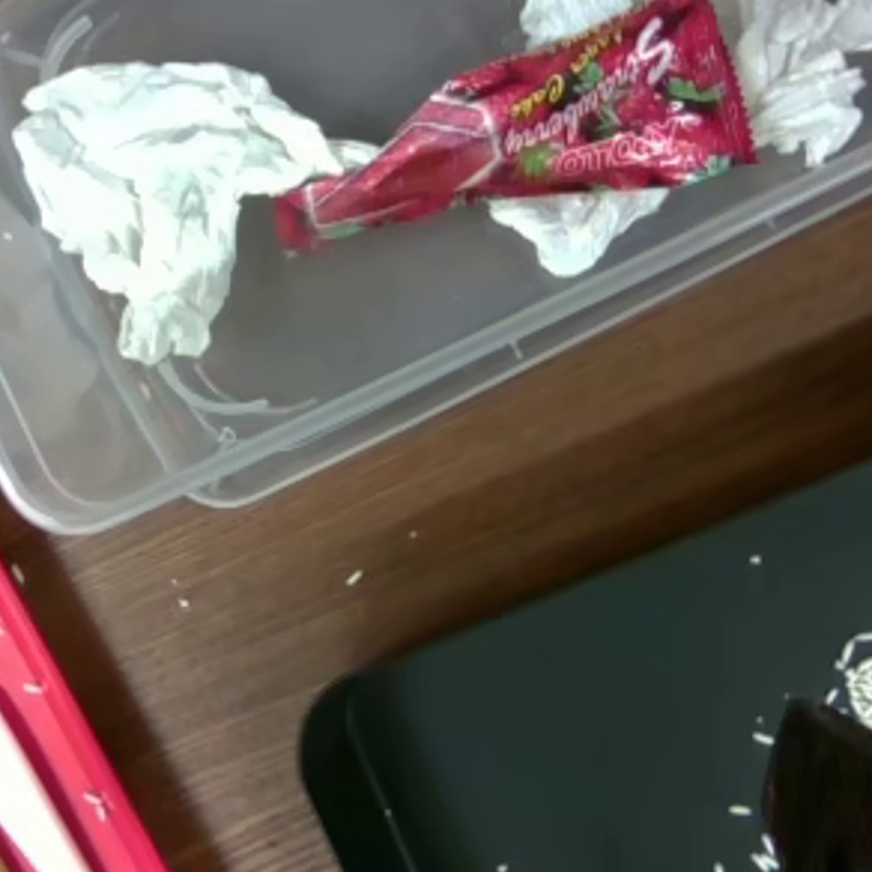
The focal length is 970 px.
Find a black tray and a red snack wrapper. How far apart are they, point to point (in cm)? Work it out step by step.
Black tray: at (533, 763), depth ≈ 29.9 cm
Red snack wrapper: at (604, 111), depth ≈ 27.0 cm
Gap in the image plane ≈ 19.4 cm
Depth gap = 29.9 - 27.0 = 2.9 cm
Straight-line distance = √(gap in the image plane² + depth gap²) = √(19.4² + 2.9²) = 19.6 cm
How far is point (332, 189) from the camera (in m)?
0.29
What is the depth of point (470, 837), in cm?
30.1
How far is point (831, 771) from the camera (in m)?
0.08
